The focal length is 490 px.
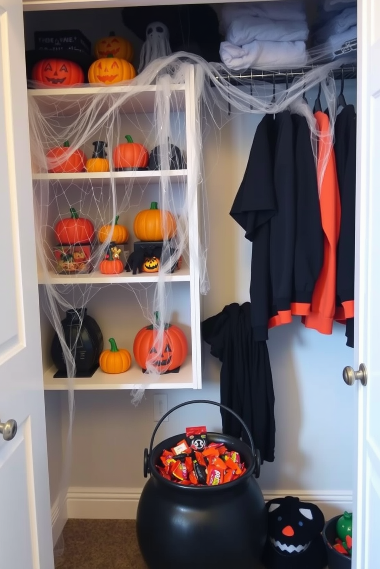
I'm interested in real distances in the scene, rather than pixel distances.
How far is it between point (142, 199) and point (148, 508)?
1.15 metres

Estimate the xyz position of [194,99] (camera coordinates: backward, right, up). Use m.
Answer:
(-1.62, 0.01, 0.61)

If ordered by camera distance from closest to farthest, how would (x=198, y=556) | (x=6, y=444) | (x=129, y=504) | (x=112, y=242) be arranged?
1. (x=6, y=444)
2. (x=198, y=556)
3. (x=112, y=242)
4. (x=129, y=504)

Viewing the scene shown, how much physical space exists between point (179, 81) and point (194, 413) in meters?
1.37

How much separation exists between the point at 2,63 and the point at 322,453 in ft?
6.32

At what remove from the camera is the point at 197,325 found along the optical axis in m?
1.74

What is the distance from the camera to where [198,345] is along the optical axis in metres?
1.76

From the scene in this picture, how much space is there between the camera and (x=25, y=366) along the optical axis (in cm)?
127

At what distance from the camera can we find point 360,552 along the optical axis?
1.33 m

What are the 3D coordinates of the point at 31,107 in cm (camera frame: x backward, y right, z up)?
(-161, -52, 58)

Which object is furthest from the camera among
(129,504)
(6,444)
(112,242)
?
(129,504)

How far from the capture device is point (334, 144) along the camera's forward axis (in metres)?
1.68

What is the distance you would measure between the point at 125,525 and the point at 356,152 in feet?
5.89

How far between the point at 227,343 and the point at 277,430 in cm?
52

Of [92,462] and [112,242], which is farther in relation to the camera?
[92,462]

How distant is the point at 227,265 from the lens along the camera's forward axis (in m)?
2.06

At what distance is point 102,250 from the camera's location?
5.79 ft

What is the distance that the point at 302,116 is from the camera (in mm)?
1687

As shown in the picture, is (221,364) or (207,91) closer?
(207,91)

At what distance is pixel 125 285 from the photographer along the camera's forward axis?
6.61 ft

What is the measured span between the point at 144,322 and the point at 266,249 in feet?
2.11

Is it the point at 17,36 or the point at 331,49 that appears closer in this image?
the point at 17,36

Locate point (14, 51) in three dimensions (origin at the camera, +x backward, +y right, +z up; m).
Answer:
(-1.23, -0.44, 0.59)
